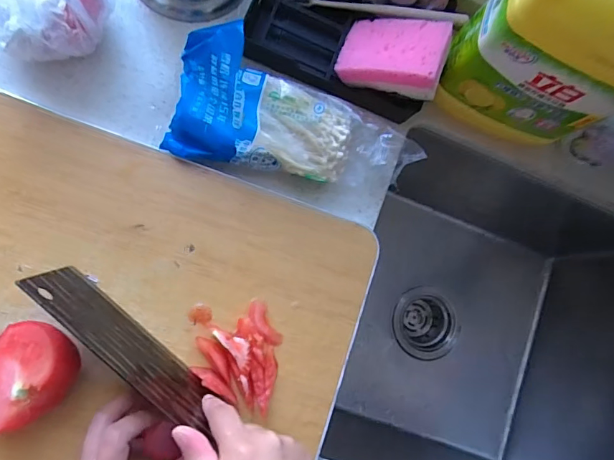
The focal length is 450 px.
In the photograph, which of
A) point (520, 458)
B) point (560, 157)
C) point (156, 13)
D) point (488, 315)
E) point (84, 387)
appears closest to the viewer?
point (84, 387)

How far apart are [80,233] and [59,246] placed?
2.0 cm

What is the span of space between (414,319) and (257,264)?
401 mm

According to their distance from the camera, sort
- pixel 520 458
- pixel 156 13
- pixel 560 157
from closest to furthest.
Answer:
pixel 156 13 → pixel 560 157 → pixel 520 458

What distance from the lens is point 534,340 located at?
69.1 cm

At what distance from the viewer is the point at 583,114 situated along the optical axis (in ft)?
1.27

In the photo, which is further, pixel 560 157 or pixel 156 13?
pixel 560 157

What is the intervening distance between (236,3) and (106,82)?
0.490ft

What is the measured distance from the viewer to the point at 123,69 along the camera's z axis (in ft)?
1.39

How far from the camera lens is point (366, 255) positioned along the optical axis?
0.43m

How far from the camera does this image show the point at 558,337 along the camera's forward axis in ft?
2.16

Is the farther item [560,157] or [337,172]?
[560,157]

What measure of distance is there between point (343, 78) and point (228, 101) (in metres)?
0.11

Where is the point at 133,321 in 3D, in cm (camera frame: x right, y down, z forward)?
(-14.6, 7.7, 37.8)

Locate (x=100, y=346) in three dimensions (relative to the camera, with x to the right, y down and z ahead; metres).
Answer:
(-0.141, 0.080, 0.307)

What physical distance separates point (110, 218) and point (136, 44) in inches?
6.77

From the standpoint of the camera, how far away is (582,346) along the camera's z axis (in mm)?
619

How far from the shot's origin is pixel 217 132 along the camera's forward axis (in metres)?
0.39

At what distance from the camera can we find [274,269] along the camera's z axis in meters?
0.41

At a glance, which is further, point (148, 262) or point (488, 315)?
point (488, 315)

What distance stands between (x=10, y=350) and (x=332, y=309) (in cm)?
25.8

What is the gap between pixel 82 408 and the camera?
375 mm

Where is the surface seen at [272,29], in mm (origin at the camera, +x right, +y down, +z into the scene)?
(-33, -194, 435)
